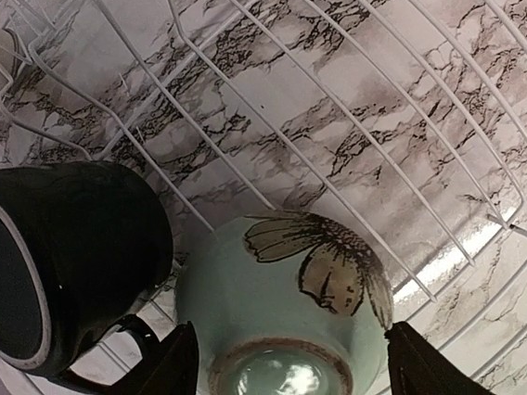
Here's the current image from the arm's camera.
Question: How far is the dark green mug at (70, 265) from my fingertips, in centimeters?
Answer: Something like 7.8 centimeters.

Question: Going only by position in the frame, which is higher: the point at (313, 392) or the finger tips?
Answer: In the frame, the finger tips appear higher than the point at (313, 392).

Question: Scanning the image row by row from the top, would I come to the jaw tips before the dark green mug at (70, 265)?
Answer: No.

